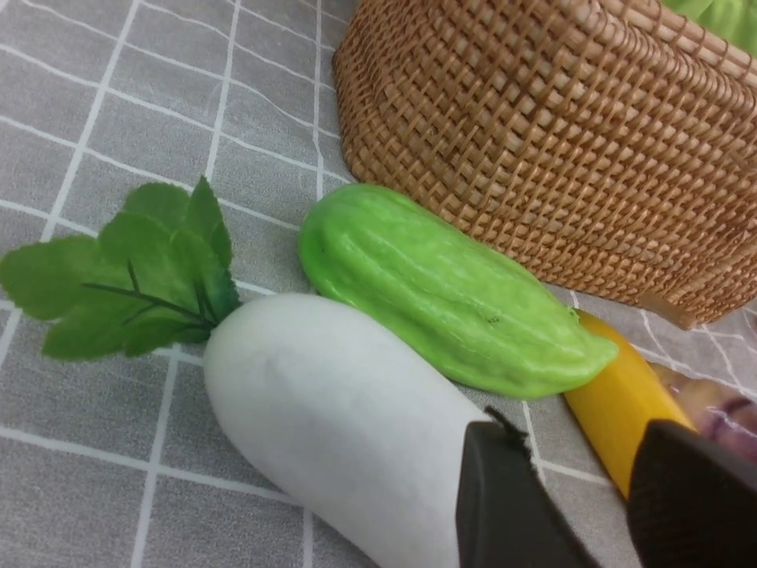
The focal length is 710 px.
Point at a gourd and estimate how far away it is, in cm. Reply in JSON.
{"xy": [391, 261], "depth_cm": 26.1}
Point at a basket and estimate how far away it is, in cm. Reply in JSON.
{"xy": [569, 121], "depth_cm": 28.9}
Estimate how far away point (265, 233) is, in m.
0.29
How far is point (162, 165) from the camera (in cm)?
29.1
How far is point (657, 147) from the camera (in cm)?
29.4
